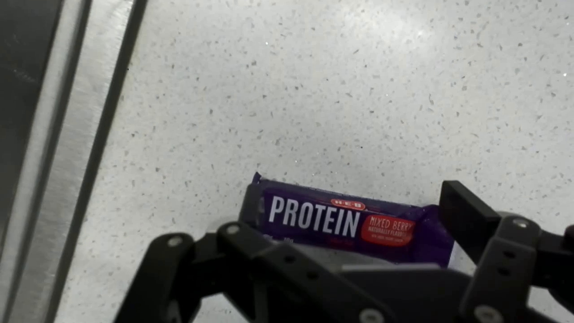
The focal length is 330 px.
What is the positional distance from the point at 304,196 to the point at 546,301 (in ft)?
0.638

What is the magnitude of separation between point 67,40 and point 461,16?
246 mm

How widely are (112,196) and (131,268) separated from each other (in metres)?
0.054

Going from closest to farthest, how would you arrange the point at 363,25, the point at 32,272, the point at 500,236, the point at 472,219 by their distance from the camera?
1. the point at 500,236
2. the point at 472,219
3. the point at 363,25
4. the point at 32,272

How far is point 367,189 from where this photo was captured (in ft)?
0.731

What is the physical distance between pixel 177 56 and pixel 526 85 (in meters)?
0.222

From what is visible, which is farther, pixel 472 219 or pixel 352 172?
pixel 352 172

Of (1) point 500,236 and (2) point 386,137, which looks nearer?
(1) point 500,236

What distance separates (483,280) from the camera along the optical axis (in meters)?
0.079

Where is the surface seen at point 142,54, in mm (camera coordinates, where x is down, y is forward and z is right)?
(-66, 207, -93)

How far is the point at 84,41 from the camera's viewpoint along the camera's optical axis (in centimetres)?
20.2

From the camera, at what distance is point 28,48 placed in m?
0.210

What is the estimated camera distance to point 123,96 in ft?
0.695

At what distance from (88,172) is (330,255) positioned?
0.175m

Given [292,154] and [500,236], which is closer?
[500,236]

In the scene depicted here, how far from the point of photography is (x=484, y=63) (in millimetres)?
207

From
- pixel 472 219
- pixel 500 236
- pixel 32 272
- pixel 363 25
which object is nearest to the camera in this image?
pixel 500 236

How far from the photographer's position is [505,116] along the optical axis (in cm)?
21.3

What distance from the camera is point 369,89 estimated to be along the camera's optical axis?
210mm

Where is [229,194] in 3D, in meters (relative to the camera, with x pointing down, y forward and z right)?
(0.025, 0.224, -0.042)

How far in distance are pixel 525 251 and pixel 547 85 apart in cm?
17.0

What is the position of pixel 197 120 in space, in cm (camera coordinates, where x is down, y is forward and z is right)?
(-2.4, 21.5, -6.1)

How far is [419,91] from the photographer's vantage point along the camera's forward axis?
0.690 ft
